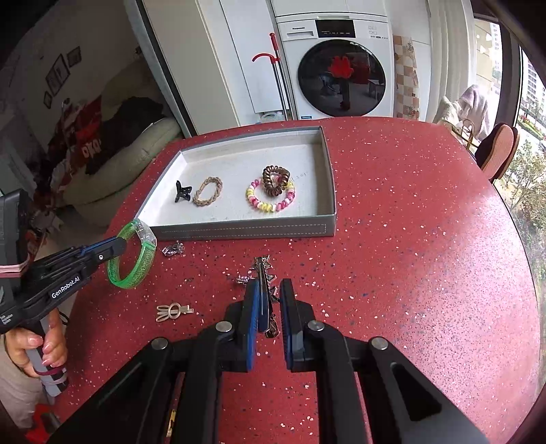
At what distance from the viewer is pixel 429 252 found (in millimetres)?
186

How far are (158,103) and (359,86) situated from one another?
125.7cm

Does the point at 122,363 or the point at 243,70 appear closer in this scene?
the point at 122,363

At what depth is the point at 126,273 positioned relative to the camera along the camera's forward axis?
271 millimetres

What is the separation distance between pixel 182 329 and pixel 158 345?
0.548 ft

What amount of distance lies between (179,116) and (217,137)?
28.77 inches

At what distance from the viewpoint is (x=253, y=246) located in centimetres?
24.8

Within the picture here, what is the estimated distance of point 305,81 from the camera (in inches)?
36.61

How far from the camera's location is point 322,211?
250mm

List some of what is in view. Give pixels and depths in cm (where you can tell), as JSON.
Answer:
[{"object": "small silver charm", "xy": [173, 248], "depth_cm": 26.9}, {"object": "silver hair clip", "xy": [263, 290]}, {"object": "gold ornament clip", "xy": [174, 311], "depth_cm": 21.2}, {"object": "red speckled table", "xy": [409, 239], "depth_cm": 20.3}]

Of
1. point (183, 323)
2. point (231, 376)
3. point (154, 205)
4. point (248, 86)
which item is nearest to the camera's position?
point (231, 376)

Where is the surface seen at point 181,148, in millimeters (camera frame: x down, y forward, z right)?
(-226, 493, -228)

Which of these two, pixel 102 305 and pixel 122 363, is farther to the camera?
pixel 102 305

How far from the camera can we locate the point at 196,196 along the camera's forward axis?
32.1 cm

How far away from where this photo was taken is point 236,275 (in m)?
0.229

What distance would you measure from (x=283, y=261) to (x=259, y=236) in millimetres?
43

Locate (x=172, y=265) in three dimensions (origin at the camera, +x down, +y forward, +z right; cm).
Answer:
(4.3, 25.8, -12.6)

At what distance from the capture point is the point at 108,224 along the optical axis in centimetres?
117.1
